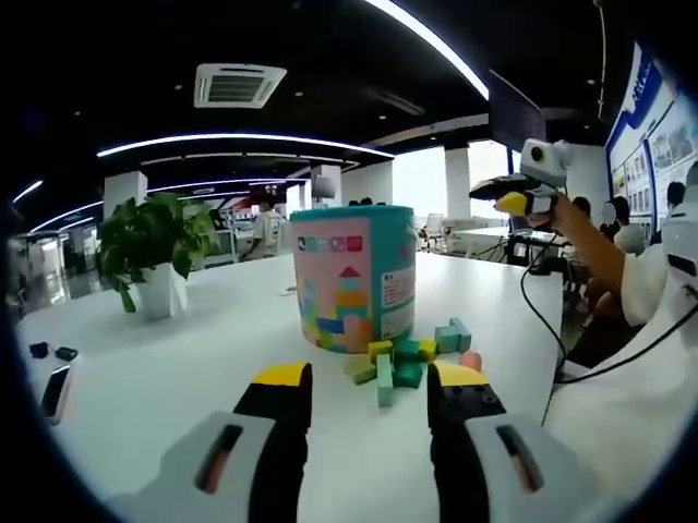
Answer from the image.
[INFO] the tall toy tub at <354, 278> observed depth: 11.4 inches.
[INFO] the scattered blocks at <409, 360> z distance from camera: 10.3 inches.
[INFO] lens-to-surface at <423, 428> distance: 6.9 inches.
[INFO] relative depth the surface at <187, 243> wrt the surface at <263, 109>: -96.5 inches.
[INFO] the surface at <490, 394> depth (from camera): 2.8 inches.
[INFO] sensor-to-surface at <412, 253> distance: 12.8 inches.
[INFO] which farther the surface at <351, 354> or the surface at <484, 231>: The surface at <484, 231>.
